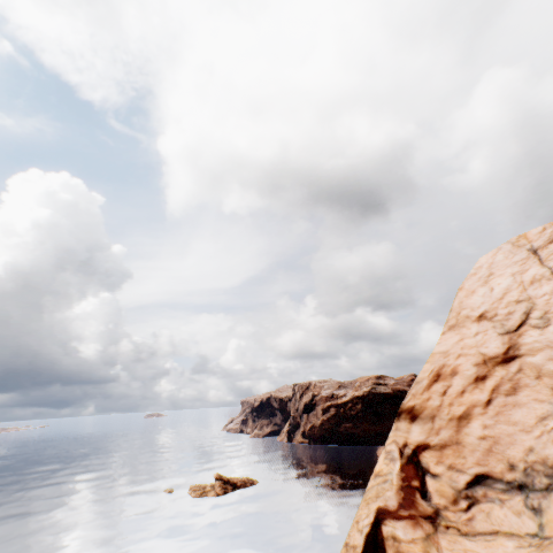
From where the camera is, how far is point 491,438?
2879cm

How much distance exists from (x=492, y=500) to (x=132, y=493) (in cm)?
4718

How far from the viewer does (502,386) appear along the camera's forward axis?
99.7 feet

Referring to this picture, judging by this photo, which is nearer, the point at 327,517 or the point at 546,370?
the point at 546,370

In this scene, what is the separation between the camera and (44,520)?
4143 cm

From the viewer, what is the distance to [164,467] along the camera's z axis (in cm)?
7018

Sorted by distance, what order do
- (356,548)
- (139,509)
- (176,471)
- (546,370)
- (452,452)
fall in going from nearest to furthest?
(356,548), (546,370), (452,452), (139,509), (176,471)

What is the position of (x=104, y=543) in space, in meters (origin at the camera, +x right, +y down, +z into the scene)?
(-16.66, 25.89, 33.39)

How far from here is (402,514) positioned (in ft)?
85.2

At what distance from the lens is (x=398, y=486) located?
93.2ft

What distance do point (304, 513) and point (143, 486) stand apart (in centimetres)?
2980

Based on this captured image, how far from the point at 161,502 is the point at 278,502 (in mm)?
15729

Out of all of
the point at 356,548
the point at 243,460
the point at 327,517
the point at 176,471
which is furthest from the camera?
the point at 243,460

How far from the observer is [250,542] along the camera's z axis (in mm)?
31821

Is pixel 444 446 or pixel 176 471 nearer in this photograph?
pixel 444 446

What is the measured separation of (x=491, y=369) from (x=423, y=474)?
10904 millimetres

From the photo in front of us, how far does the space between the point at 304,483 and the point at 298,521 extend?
1590 cm

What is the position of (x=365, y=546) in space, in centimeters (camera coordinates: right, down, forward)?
(623, 1914, 2455)

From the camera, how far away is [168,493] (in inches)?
1971

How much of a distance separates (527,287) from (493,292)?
3.03m

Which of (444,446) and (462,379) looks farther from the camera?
(462,379)

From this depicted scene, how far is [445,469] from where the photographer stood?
30.0 meters

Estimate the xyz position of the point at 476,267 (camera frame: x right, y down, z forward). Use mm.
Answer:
(21776, -740, 40533)
